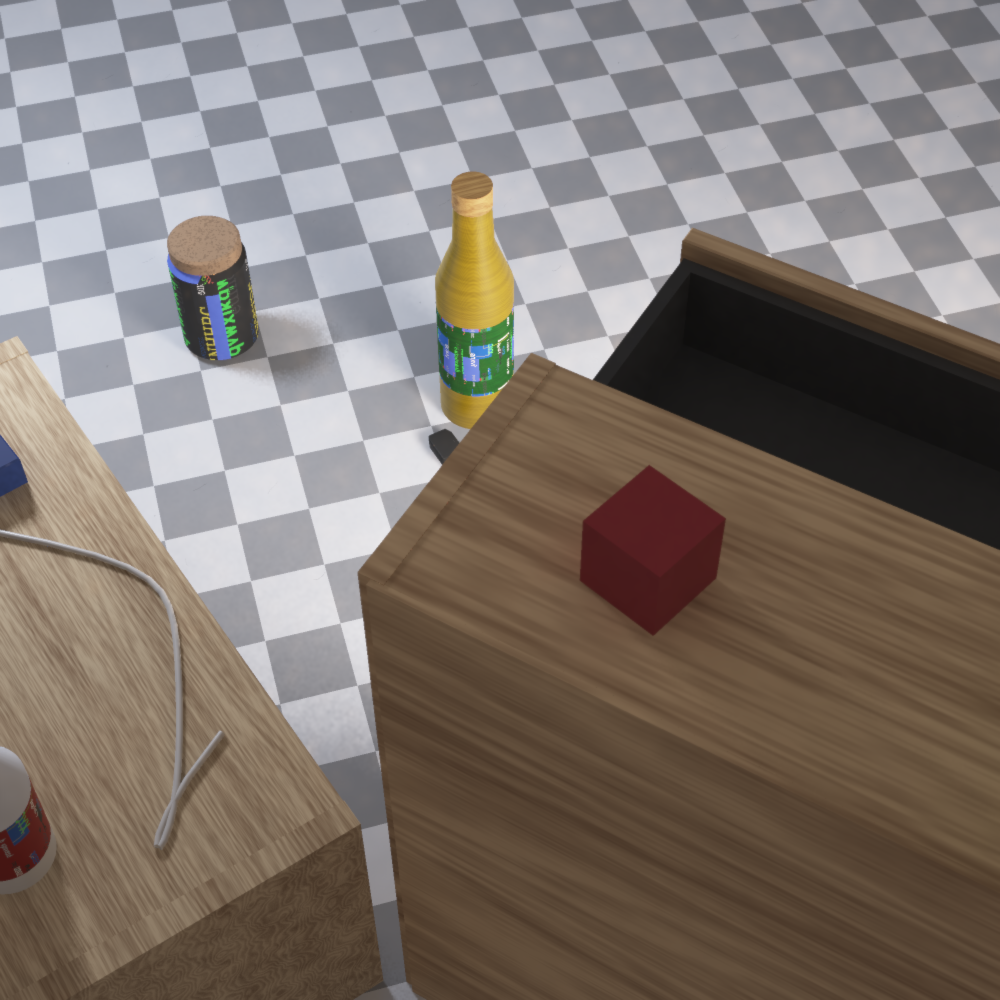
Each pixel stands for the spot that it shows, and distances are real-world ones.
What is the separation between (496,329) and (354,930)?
48.7 centimetres

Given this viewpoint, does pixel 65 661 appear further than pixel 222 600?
No

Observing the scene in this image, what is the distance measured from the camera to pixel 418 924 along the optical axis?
3.237ft

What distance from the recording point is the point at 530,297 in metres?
1.467

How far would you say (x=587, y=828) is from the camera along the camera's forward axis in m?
0.785

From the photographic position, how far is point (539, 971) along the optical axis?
0.939 meters

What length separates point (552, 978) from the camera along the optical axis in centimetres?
93.6

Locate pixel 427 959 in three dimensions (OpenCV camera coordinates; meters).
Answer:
(-0.044, 0.277, 1.020)

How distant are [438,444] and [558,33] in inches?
22.19

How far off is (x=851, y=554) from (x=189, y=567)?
26.40 inches

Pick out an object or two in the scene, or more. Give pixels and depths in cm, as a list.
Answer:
- bottle (473, 306): 126.4 cm
- plug (442, 444): 134.9 cm

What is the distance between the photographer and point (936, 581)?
733mm

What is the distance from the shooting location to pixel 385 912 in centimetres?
111.0

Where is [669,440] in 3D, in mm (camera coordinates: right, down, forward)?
(78, -28, 784)

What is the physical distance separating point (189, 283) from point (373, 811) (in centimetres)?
45.9

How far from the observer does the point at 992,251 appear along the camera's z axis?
1.500 meters

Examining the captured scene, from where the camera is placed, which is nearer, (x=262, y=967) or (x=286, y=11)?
(x=262, y=967)

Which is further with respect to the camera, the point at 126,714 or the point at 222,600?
the point at 222,600
